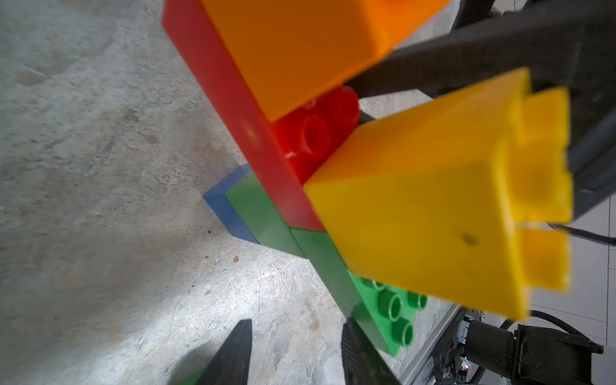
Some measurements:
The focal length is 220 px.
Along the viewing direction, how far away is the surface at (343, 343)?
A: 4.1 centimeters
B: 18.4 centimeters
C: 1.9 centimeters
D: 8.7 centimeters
D
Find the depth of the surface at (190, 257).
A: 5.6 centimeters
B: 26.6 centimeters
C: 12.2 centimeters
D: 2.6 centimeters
C
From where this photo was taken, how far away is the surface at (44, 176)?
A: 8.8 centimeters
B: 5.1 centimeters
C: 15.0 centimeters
A
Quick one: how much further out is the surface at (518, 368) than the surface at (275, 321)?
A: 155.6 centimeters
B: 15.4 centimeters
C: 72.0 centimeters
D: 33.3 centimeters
B
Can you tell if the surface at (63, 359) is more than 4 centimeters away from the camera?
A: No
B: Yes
B
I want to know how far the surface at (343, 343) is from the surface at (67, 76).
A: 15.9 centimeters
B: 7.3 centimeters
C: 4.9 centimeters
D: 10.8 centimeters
A
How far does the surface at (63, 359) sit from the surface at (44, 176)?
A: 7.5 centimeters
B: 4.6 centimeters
A
